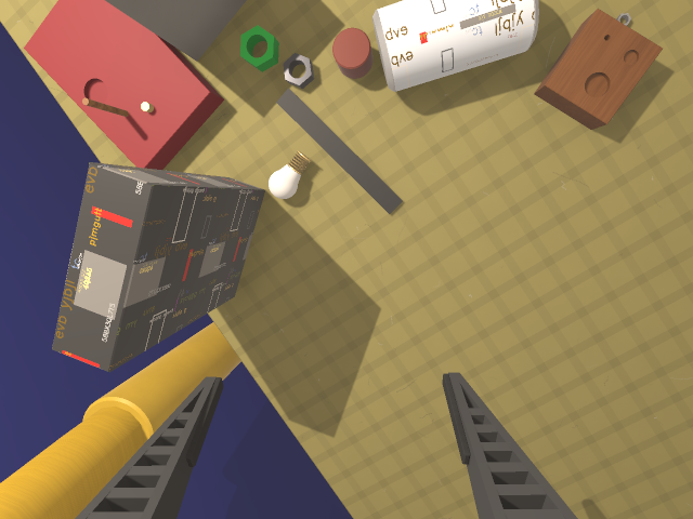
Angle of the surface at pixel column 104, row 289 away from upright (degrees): 90
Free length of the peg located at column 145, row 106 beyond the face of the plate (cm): 0.7
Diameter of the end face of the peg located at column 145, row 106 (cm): 0.8
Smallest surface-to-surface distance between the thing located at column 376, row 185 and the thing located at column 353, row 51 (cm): 4.5
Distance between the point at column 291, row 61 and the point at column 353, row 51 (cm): 6.4
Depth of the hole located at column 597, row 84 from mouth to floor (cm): 0.5
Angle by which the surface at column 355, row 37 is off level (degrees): 0
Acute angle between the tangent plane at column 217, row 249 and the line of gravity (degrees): 0
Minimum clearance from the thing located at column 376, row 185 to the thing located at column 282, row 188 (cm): 1.7
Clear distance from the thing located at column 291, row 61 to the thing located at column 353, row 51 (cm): 2.5
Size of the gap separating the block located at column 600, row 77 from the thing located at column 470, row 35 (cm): 2.9
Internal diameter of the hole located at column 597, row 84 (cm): 2.0
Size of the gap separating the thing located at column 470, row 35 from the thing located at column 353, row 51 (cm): 0.6
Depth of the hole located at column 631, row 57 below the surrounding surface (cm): 0.3
